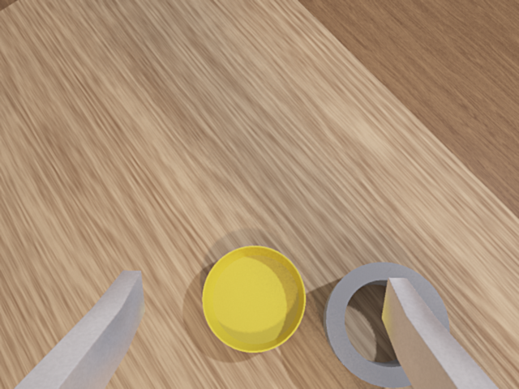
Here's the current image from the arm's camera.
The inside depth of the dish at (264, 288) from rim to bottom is 0.02 m.
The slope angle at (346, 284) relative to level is 0°.
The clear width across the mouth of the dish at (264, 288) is 0.10 m.
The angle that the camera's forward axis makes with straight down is 18°.
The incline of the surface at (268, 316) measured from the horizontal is 0°.
